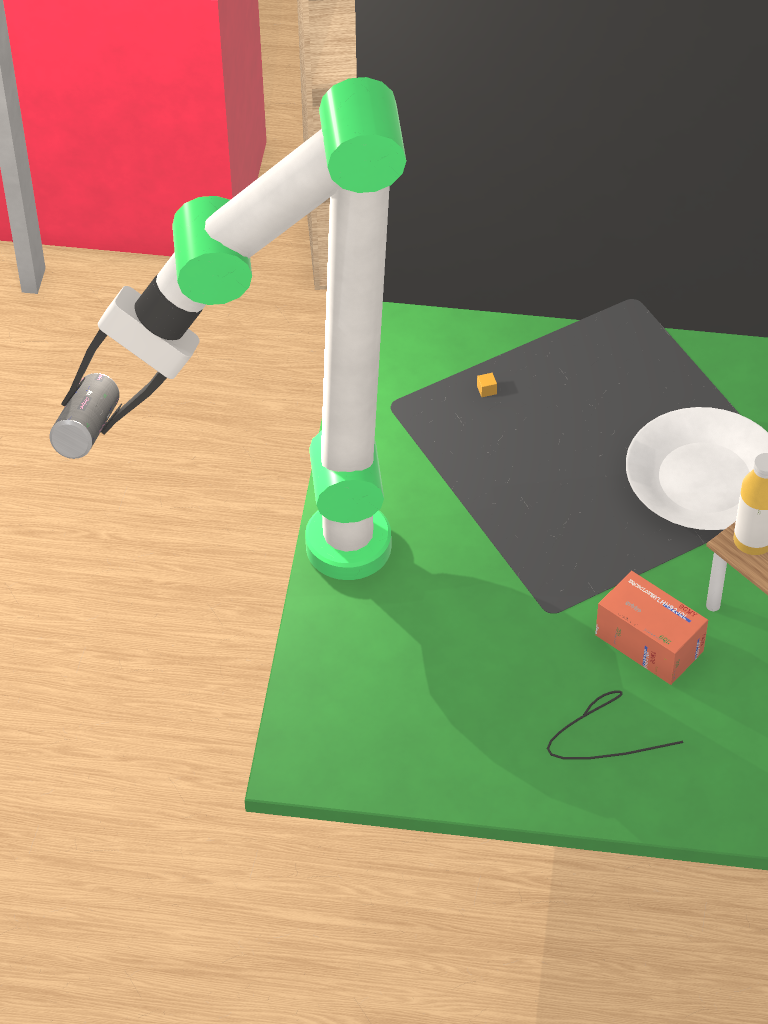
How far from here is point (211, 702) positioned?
4057mm

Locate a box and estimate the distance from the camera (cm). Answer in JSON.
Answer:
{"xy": [651, 627], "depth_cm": 318.9}

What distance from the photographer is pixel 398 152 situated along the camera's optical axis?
275.7 centimetres

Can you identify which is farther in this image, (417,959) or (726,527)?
(417,959)

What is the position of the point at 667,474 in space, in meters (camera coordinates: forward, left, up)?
(3.431, -0.385, 0.051)

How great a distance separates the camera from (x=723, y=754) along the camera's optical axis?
10.334 ft

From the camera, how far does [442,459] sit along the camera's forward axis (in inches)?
136.08

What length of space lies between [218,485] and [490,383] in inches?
37.18

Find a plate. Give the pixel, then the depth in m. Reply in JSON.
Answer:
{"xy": [694, 465], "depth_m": 3.441}

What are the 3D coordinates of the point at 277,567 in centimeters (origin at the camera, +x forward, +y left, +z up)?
(422.9, 17.8, -9.3)

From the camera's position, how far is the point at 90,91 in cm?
439.5

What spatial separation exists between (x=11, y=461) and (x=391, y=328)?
3.363 feet

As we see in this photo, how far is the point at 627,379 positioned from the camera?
11.636ft

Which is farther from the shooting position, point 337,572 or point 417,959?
point 417,959

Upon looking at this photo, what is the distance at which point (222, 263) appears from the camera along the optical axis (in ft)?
9.542

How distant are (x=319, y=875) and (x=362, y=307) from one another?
1197mm

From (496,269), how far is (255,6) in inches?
39.32

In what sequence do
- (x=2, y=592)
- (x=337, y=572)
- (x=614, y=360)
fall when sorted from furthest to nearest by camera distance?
(x=2, y=592), (x=614, y=360), (x=337, y=572)

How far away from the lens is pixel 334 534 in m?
3.293
